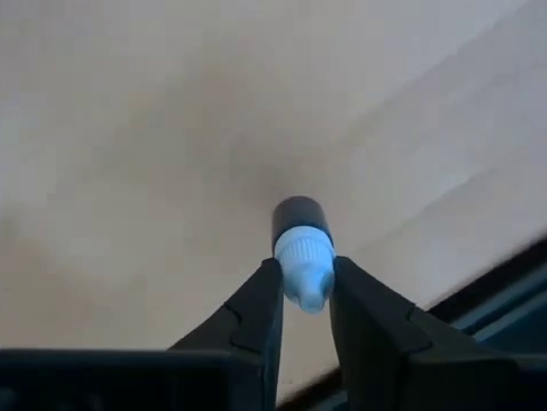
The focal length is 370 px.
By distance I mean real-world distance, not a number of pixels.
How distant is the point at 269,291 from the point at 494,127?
14.2 centimetres

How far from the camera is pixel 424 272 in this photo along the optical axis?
18.3 centimetres

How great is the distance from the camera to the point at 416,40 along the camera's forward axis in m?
0.149

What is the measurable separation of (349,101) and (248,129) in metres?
0.043

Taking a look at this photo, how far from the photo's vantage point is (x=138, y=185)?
145mm

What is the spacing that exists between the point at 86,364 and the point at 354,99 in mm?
141

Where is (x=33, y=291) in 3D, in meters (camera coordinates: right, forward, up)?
(-0.101, 0.149, -0.036)

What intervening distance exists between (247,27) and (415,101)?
0.075 metres

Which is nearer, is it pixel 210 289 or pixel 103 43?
pixel 103 43

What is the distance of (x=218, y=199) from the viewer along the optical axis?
15.3cm

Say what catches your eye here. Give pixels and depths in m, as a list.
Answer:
- small bottle [303, 254]: 0.099 m

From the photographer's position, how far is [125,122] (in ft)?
0.451

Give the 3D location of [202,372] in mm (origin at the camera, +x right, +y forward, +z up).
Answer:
(-7, 34, -16)

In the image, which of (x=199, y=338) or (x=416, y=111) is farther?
(x=416, y=111)

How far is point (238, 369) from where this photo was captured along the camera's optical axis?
0.126 ft

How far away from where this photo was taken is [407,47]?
0.149 m

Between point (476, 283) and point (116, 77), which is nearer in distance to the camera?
point (116, 77)

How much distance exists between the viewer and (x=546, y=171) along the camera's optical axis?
179 millimetres
